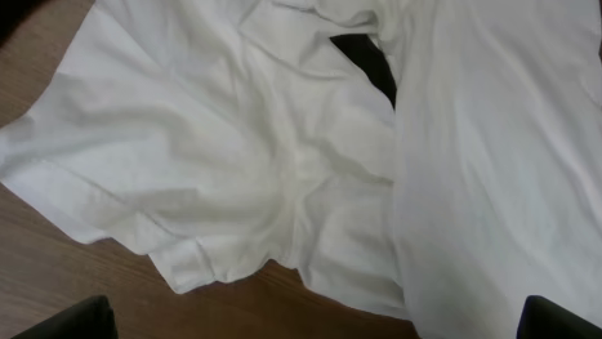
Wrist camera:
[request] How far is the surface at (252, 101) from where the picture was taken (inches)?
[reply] 10.5 in
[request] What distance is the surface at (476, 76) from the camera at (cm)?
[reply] 28.7 cm
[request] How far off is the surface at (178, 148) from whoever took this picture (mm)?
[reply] 265 mm
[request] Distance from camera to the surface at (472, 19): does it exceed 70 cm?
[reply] no
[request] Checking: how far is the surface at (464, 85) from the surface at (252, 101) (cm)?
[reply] 14.7 cm
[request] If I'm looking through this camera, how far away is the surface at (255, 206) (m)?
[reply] 0.277 m
